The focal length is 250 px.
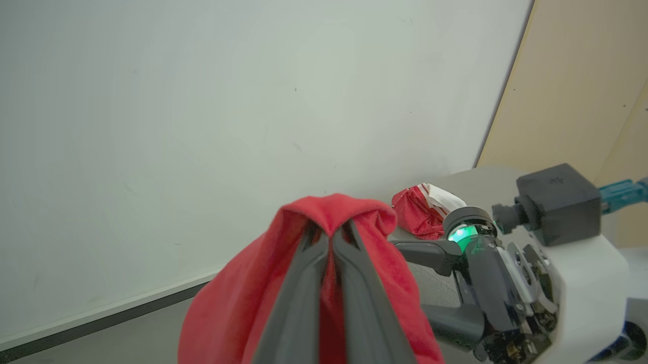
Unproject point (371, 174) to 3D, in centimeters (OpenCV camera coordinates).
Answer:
(19.5, -8.1, 103.0)

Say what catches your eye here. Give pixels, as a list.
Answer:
- green light (463, 235)

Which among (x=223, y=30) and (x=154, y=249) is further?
(x=154, y=249)

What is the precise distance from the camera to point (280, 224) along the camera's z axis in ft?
0.31

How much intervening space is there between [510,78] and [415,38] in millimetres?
647

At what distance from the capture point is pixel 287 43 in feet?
2.03

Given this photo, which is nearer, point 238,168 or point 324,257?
point 324,257

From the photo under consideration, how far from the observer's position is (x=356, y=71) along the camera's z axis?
777 mm

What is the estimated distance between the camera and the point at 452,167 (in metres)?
1.46

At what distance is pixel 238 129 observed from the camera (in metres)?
0.63

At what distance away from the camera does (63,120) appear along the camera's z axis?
42.1 centimetres

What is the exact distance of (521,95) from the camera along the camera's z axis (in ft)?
3.76

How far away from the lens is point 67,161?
1.462 feet

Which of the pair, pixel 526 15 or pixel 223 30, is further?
pixel 526 15

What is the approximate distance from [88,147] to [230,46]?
356 millimetres

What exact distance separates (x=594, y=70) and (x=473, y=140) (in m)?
0.54

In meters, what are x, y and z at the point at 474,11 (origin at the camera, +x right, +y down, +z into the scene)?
(0.586, -0.716, 0.929)

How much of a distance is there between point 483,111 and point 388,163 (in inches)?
25.87
